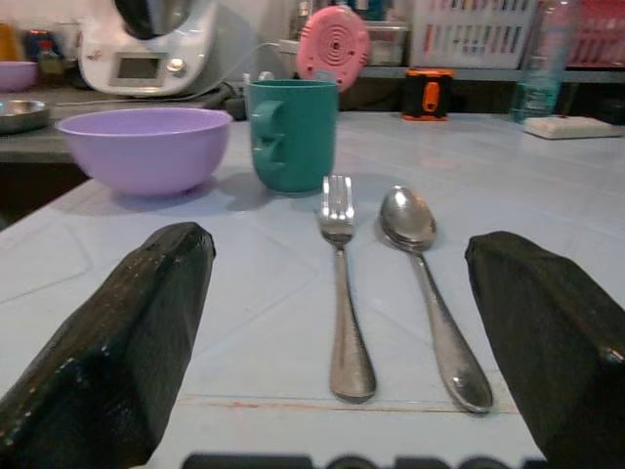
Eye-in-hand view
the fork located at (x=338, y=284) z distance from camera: 239 mm
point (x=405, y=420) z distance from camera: 157 mm
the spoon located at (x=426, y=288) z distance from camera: 235 mm
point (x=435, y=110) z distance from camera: 744 mm
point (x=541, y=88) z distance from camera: 720 mm
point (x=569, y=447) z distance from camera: 65 mm
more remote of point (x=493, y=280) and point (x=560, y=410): point (x=493, y=280)
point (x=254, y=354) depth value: 186 mm
